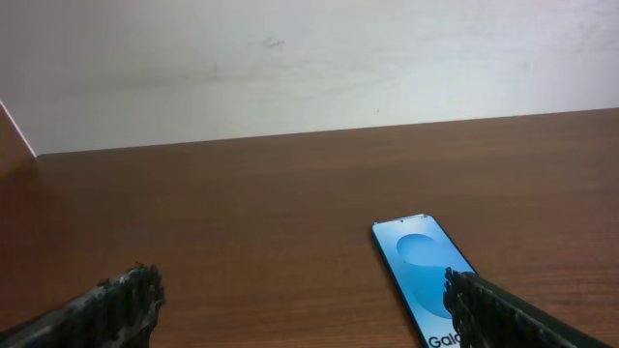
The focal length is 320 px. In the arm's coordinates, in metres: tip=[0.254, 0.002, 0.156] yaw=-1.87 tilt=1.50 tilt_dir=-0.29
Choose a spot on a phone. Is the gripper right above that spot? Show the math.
Phone: at (420, 250)
Going straight down, the gripper lands: below the picture
Offset right in the picture ≈ 0.098 m
Offset up in the picture ≈ 0.172 m
Picture right, in the arm's axes = (cos(yaw), sin(yaw)) = (cos(-1.87), sin(-1.87)) = (-0.295, -0.956)
Picture up, in the arm's axes = (-sin(yaw), cos(yaw)) = (0.956, -0.295)
Move = offset right × picture right + offset up × picture up = 0.098 × (-0.295, -0.956) + 0.172 × (0.956, -0.295) = (0.136, -0.144) m
Target = tip + move = (0.254, 0.002) + (0.136, -0.144) = (0.390, -0.142) m
Length of the move = √(0.136² + (-0.144)²) = 0.198 m
Lined up (within 0.02 m)? 0.198 ≥ 0.02, so no
